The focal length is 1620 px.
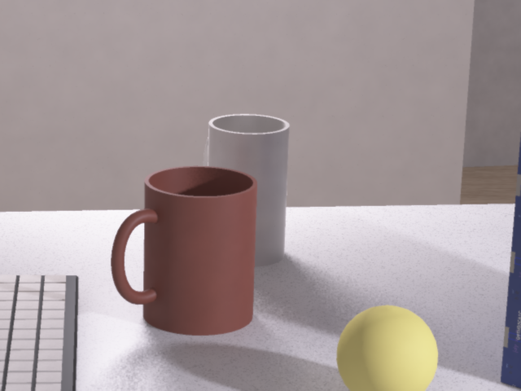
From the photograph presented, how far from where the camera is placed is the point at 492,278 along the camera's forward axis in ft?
4.344

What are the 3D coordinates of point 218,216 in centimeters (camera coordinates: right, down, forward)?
(-3.0, 1.5, 115.8)

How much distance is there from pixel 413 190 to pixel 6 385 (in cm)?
178.1

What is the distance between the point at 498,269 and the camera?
4.415 ft

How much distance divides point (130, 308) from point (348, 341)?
237mm

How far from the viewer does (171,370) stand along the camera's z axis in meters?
1.119

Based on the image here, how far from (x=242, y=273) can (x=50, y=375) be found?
18.5cm

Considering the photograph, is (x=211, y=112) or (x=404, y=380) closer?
(x=404, y=380)

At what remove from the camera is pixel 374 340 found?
3.410 ft

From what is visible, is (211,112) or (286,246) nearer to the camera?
(286,246)

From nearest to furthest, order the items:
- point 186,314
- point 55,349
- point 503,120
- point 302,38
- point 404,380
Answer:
point 404,380 → point 55,349 → point 186,314 → point 302,38 → point 503,120

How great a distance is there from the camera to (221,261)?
1.169 meters

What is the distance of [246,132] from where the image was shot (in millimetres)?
1362

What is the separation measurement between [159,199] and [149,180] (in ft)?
0.113

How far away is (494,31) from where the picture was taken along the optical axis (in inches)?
157.10

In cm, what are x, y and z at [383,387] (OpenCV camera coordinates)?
(7.9, 12.3, 104.0)

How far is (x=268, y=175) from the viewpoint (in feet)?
4.304

